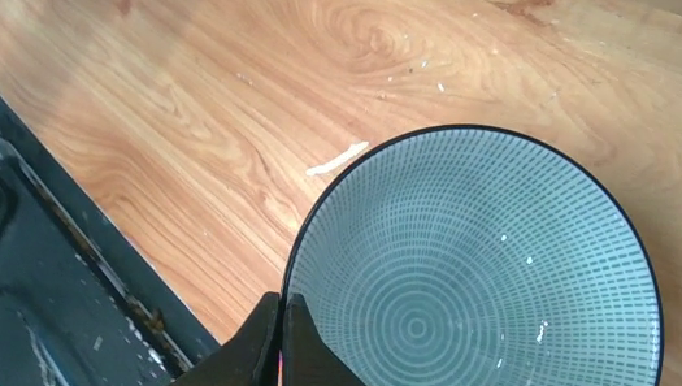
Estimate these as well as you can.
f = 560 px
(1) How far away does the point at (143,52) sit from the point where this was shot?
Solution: Close to 34.9 centimeters.
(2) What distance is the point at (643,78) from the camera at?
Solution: It's 20.3 centimeters away.
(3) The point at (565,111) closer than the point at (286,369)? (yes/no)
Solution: no
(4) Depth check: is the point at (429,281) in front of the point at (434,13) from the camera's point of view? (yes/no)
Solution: yes
